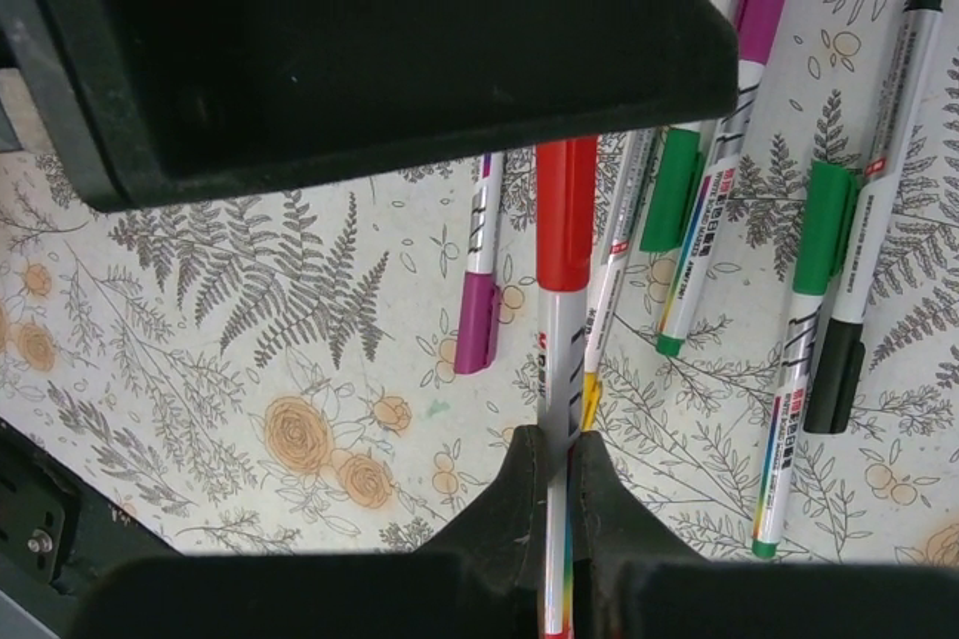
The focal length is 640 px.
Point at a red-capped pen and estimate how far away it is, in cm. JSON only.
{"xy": [563, 159], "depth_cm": 11.4}
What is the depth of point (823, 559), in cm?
24.0
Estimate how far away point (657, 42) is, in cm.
8.9
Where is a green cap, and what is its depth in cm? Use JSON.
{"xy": [833, 184], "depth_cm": 19.9}
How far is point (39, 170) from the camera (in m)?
0.318
